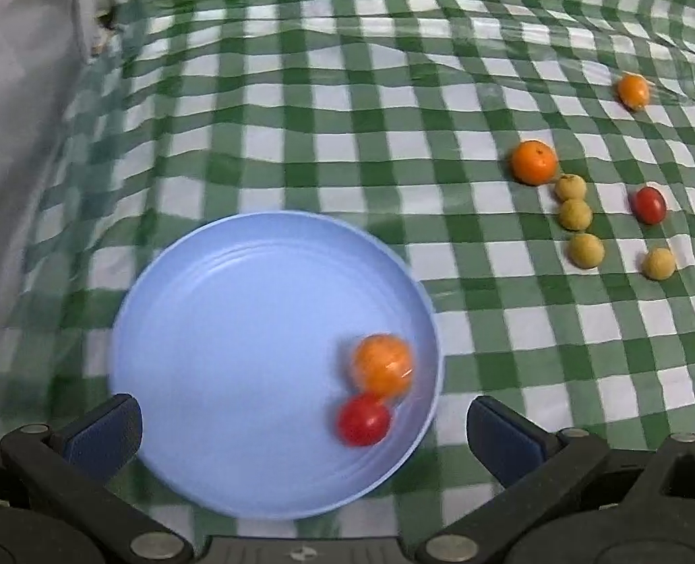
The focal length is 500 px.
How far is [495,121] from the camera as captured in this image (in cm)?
43.0

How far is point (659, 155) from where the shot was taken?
428 mm

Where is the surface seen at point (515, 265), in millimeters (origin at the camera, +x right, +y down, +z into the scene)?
(125, -12, 360)

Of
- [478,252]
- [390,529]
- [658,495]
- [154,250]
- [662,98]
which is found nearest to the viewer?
[658,495]

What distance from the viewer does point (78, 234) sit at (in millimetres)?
321

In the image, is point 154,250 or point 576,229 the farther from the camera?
point 576,229

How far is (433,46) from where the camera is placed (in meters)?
0.478

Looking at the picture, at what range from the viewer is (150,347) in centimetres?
29.4

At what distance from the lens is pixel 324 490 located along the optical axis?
26.2 centimetres

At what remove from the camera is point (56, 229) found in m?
0.320

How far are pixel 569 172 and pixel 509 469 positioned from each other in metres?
0.363

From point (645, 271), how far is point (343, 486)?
292mm

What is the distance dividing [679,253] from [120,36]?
0.593 meters

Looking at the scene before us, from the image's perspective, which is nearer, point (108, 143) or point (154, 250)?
point (154, 250)

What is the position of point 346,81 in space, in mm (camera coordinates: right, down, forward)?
(1, -187, 443)

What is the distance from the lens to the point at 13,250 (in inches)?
12.72

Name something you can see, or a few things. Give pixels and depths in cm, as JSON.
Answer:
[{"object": "blue plate", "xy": [221, 300], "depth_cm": 32.0}]

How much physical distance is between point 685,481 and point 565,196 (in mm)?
343
